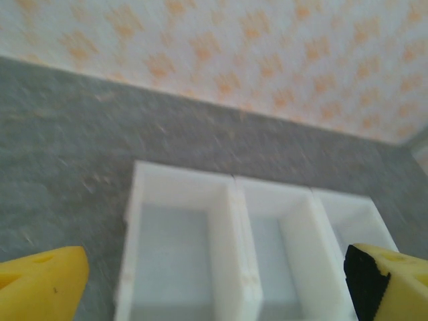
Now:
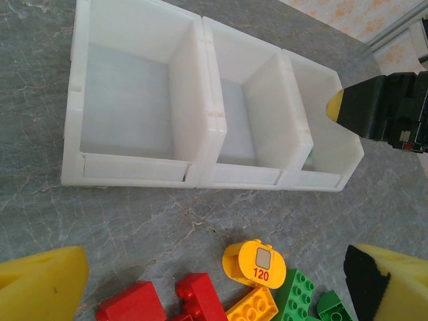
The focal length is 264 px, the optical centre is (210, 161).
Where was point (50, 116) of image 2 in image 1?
[104, 281]
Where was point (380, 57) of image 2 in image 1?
[421, 157]
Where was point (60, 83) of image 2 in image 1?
[114, 245]
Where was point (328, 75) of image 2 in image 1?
[362, 206]
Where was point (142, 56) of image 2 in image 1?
[184, 207]
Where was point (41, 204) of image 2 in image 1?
out of view
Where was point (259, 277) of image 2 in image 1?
out of view
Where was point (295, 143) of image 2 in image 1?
[338, 295]
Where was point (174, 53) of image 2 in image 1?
[211, 203]
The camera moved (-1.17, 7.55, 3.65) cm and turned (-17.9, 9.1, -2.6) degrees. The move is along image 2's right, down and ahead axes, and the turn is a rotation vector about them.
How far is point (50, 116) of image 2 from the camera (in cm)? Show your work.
In image 1: (104, 281)
Lens distortion: small
With the camera's turn undone = (104, 281) rotated by (17.9, -9.1, 2.6) degrees = (60, 191)
Parallax in y = 191 - 116 = 75 px
Pixels from centre = 191 - 161 = 30 px
Depth = (focal length * move down - pixels from centre * move ahead) / parallax = (264 * 7.55 - 30 * 3.65) / 75 = (1993.2 - 109.5) / 75 = 1883.7 / 75 = 25.1 cm
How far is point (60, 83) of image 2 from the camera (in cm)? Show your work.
In image 1: (114, 245)
Lens distortion: small
With the camera's turn undone = (114, 245) rotated by (17.9, -9.1, 2.6) degrees = (67, 157)
Parallax in y = 157 - 83 = 74 px
Pixels from centre = 157 - 161 = -4 px
Depth = (focal length * move down - pixels from centre * move ahead) / parallax = (264 * 7.55 - (-4) * 3.65) / 74 = (1993.2 - (-14.6)) / 74 = 2007.8 / 74 = 27.1 cm
